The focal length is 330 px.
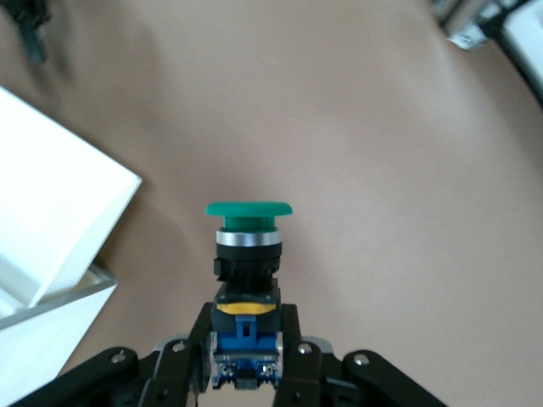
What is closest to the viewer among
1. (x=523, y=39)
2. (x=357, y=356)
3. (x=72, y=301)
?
(x=357, y=356)

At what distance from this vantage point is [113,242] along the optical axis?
0.46m

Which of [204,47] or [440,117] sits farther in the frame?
[204,47]

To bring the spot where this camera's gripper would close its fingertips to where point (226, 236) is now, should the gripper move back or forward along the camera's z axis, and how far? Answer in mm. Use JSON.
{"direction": "back", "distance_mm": 28}

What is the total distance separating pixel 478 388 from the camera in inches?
16.38

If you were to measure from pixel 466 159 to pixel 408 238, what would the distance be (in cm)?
12.6

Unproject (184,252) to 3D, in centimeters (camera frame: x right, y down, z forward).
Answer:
(-12.3, 6.6, 45.3)

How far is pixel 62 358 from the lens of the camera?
0.44m

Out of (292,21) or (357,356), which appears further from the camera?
(292,21)

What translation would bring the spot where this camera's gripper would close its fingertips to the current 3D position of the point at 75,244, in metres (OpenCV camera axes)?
(-0.197, -0.018, 0.177)

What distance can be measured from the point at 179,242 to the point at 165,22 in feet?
1.03

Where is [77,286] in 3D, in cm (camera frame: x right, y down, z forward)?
(-24.1, 10.0, 40.1)

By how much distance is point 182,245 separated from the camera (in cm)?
45.4

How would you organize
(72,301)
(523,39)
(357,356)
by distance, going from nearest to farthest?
(357,356), (72,301), (523,39)

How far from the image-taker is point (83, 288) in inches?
15.91

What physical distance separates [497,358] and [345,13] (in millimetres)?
492

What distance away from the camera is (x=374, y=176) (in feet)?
1.42

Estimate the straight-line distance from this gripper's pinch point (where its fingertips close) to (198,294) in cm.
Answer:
30.8

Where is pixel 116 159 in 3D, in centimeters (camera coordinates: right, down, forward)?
(-22.3, -6.4, 46.4)

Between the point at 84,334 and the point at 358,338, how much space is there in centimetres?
38.4

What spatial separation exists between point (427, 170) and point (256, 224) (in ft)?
1.18

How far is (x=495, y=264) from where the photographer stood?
0.42 metres

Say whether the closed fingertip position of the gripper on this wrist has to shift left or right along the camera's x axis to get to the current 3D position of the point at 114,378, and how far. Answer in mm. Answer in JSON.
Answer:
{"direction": "left", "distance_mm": 39}

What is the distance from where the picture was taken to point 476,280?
0.42m

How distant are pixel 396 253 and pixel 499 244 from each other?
129 mm

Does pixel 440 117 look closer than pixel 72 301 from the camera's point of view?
No

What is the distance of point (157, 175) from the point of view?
45.9cm
